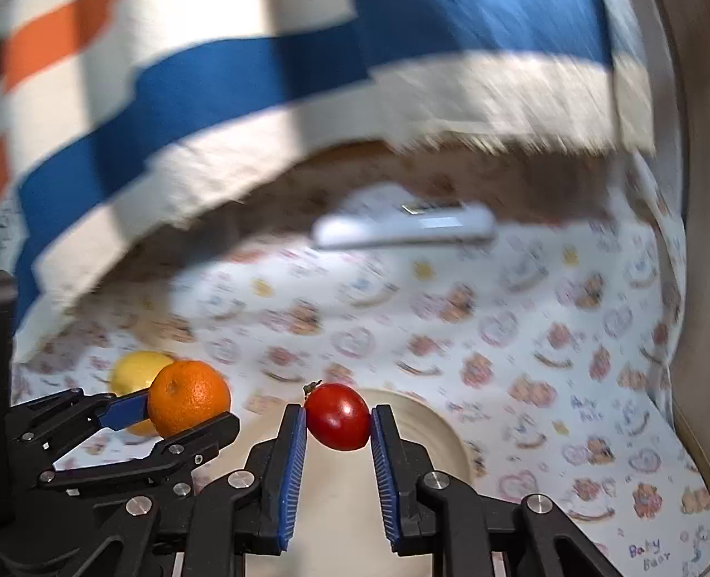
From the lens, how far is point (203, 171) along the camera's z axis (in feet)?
0.624

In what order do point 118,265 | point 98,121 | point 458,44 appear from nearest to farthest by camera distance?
point 458,44 → point 98,121 → point 118,265

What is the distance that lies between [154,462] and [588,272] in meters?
0.334

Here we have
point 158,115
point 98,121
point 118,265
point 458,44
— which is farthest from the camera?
point 118,265

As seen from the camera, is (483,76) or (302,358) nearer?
(483,76)

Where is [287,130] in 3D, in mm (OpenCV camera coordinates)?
(-50, -124, 242)

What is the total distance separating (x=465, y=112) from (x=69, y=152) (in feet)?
0.917

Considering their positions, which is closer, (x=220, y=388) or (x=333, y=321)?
(x=220, y=388)

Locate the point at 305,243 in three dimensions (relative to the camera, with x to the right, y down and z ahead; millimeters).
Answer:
(-41, -39, 287)

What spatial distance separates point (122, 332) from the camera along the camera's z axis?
32.2 centimetres

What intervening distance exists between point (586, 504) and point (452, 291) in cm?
20.6

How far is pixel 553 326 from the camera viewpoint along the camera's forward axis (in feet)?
0.898

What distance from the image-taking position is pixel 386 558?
16.7cm

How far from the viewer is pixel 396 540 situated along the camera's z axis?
0.192ft

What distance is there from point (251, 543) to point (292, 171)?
1.228 feet

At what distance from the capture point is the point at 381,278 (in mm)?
270

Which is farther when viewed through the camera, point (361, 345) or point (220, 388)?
point (361, 345)

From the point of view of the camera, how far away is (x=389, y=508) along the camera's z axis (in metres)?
0.069

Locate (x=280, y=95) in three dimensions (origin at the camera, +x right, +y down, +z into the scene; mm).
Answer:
(-55, -150, 229)

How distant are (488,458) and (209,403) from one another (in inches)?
8.11

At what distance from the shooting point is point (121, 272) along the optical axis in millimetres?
360

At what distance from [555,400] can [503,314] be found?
0.340 feet

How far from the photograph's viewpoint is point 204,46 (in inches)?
6.43
